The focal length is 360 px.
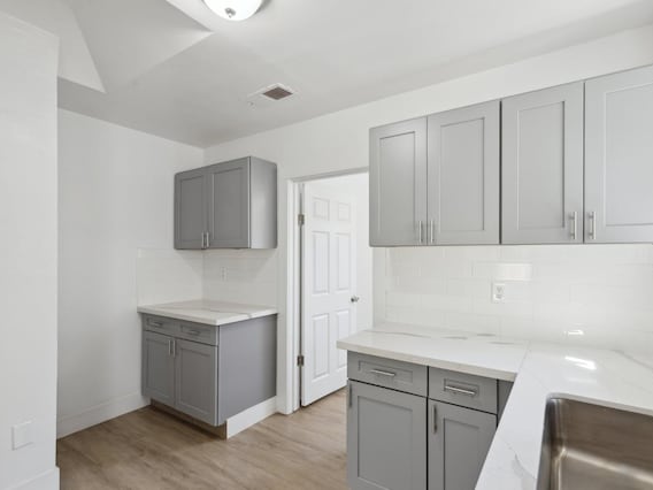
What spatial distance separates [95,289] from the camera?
119 inches

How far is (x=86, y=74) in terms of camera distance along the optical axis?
2388 millimetres

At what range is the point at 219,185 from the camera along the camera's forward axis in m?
3.20

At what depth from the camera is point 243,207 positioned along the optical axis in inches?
118

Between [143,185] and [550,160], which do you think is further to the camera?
[143,185]

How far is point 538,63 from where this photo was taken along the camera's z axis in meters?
1.98

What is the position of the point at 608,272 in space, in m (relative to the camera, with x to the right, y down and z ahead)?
(1.46, 0.14, 1.78)

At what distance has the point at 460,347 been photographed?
1.83m

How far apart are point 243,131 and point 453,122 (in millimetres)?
2089

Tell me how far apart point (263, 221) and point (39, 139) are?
154 cm

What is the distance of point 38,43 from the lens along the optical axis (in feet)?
6.61

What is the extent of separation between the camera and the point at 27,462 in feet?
6.37

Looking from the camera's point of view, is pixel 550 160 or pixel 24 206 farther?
pixel 24 206

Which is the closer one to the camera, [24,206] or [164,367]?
[24,206]

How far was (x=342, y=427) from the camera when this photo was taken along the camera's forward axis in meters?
2.86

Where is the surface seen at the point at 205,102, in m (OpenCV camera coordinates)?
(-0.90, -1.06, 2.69)

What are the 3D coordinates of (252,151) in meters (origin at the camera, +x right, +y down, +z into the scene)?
(-0.71, -0.90, 3.44)

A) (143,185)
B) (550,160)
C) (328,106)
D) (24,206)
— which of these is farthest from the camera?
(143,185)

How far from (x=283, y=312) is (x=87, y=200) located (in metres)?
1.85

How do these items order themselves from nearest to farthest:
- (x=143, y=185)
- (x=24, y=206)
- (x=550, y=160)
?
(x=550, y=160)
(x=24, y=206)
(x=143, y=185)

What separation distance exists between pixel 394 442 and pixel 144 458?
1.79 metres

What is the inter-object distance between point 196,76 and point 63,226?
1.63 m

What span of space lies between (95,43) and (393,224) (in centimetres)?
210
